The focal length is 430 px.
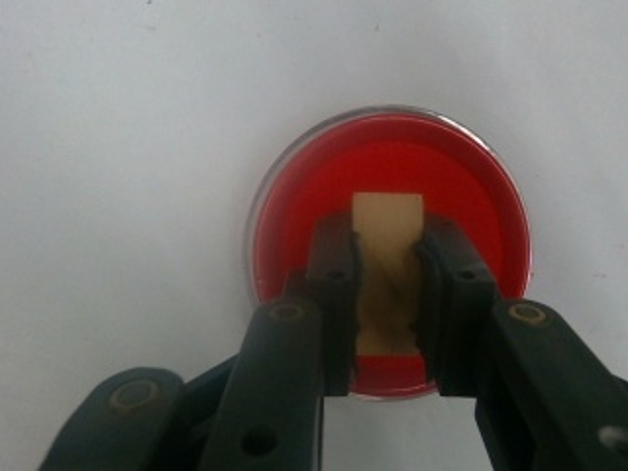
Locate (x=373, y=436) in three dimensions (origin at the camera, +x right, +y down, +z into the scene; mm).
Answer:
(19, 62, 131)

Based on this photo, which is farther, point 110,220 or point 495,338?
point 110,220

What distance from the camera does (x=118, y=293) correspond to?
0.12 meters

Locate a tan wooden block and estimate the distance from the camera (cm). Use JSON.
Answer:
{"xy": [387, 258], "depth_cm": 9.2}

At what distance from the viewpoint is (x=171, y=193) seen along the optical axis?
122 mm

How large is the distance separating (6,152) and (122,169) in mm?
29

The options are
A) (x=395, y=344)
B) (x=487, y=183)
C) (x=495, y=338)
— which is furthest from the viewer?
(x=487, y=183)

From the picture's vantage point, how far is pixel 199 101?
0.12m

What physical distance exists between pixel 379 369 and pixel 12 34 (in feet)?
0.42

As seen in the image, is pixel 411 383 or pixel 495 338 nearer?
pixel 495 338

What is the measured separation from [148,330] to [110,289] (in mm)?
15

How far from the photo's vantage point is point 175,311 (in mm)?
124

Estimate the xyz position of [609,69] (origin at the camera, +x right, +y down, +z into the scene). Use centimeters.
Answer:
(9.5, -5.3, 12.9)

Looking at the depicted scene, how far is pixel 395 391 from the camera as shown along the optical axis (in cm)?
11.2

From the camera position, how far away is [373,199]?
9.2 cm

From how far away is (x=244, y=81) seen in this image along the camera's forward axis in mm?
121

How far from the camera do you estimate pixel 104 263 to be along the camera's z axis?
0.12 m

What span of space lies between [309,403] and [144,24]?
11.1 cm
